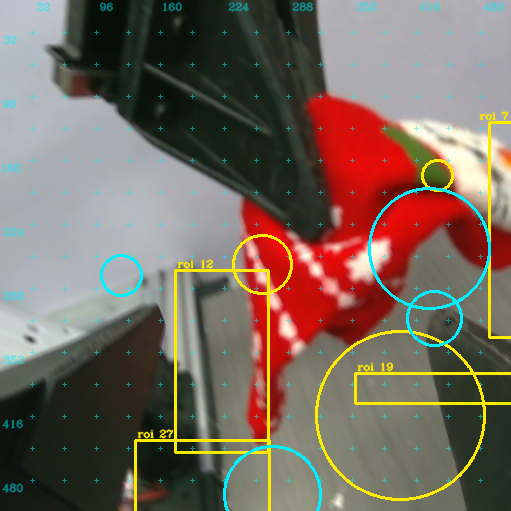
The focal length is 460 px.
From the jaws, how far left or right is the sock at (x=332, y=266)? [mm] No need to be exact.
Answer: Looks like 13 millimetres right.
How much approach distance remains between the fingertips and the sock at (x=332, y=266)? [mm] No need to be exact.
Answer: 7 millimetres or so.
